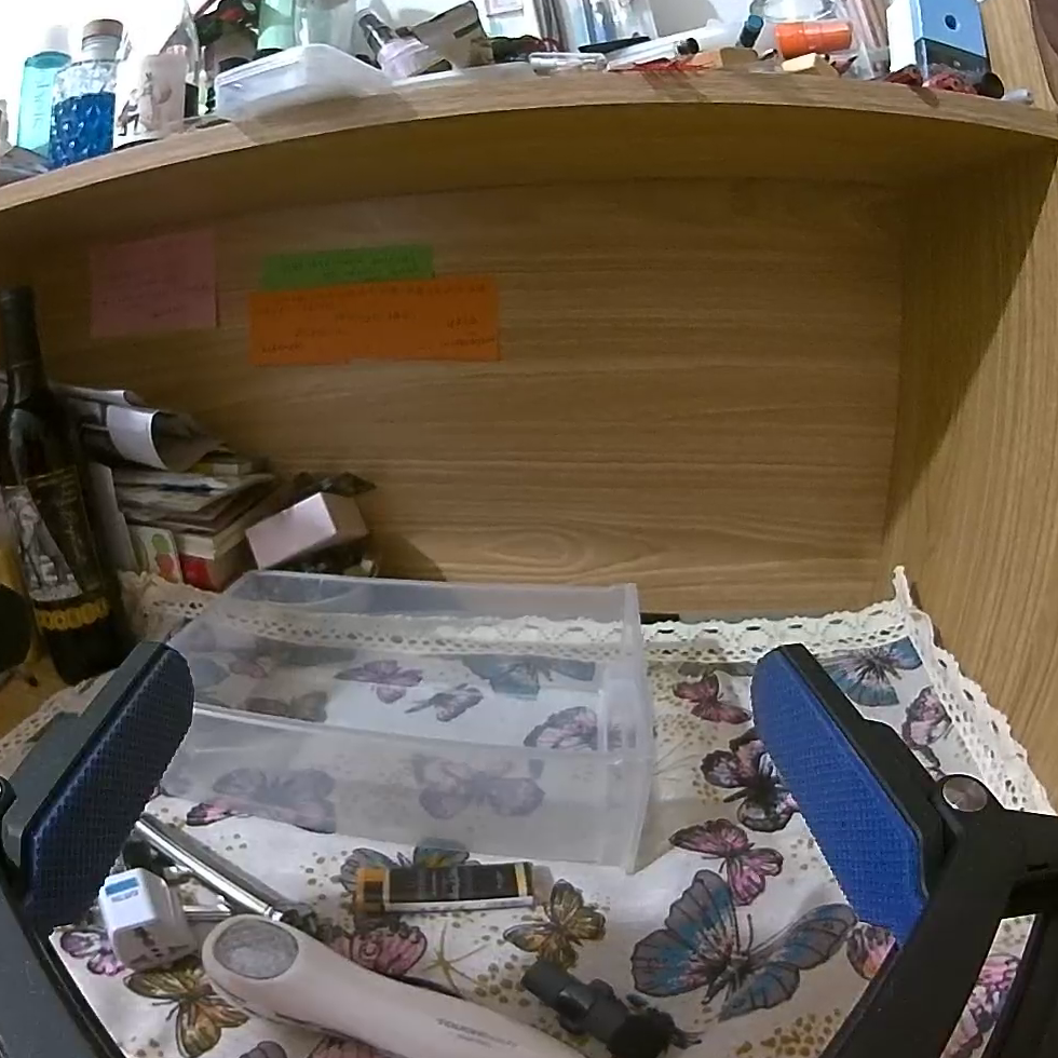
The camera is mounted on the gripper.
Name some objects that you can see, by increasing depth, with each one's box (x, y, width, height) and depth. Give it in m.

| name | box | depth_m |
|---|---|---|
| white small box | [97, 869, 102, 102] | 0.193 |
| clear plastic box | [215, 43, 176, 77] | 0.238 |
| silver metal tube | [133, 814, 161, 108] | 0.247 |
| blue glass bottle | [50, 19, 73, 148] | 0.320 |
| blue glass bottle | [15, 25, 56, 135] | 0.383 |
| clear plastic box | [165, 571, 488, 299] | 0.384 |
| white small box | [247, 492, 121, 77] | 0.482 |
| orange paper note | [249, 276, 251, 89] | 0.498 |
| pink paper note | [90, 229, 127, 110] | 0.530 |

